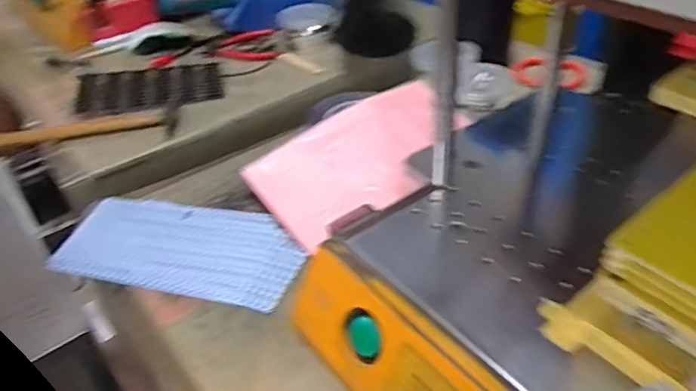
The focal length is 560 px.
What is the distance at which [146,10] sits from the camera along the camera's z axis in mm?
1036

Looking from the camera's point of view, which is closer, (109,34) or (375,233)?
(375,233)

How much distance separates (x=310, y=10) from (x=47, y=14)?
0.512m

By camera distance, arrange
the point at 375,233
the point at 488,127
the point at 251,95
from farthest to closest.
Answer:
1. the point at 251,95
2. the point at 488,127
3. the point at 375,233

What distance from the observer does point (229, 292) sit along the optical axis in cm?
58.6

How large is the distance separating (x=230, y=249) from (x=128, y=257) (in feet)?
0.368

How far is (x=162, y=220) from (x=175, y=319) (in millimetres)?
150

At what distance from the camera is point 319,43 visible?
1.057 metres

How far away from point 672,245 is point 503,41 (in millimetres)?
452

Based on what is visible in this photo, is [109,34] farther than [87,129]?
Yes

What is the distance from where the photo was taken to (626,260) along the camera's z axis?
0.376 metres

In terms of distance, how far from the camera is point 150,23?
1055mm

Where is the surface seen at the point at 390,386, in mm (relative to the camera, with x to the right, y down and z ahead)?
(34, 151, 443)

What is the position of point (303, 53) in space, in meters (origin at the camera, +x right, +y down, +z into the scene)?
(-0.084, -0.268, 1.060)

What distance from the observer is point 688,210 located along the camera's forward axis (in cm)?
57.5

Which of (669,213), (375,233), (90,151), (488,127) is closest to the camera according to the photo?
(375,233)

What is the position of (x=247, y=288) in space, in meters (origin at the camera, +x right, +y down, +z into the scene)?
(-0.106, 0.098, 0.587)

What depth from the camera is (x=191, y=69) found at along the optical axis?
98.2 centimetres

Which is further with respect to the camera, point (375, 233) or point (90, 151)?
point (90, 151)

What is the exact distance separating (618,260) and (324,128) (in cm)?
43.6

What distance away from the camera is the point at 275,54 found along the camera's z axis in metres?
1.037

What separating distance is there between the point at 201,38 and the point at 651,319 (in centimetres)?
94.3

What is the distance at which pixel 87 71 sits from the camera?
36.50 inches
